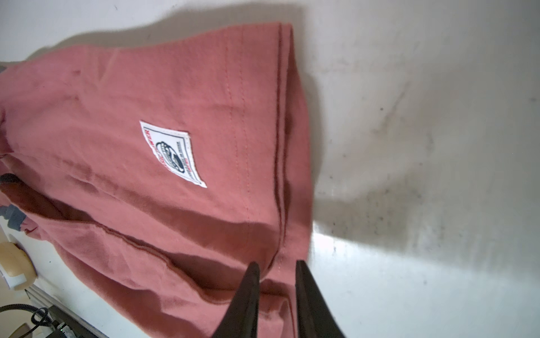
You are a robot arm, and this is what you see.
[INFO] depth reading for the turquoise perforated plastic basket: no turquoise perforated plastic basket visible
